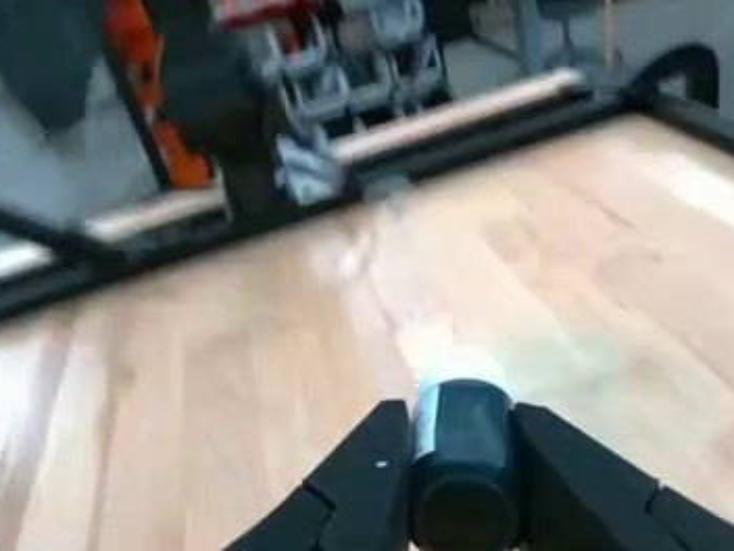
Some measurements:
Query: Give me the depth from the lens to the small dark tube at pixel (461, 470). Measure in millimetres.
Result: Somewhere near 85 millimetres.
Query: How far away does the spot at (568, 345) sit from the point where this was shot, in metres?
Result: Roughly 0.384 metres from the viewpoint.
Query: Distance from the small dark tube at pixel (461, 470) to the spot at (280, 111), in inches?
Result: Around 21.2 inches.
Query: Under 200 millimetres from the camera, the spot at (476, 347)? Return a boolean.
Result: False
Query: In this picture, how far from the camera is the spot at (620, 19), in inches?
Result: Roughly 146.3 inches from the viewpoint.
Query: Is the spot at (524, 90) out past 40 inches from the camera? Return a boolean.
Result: False
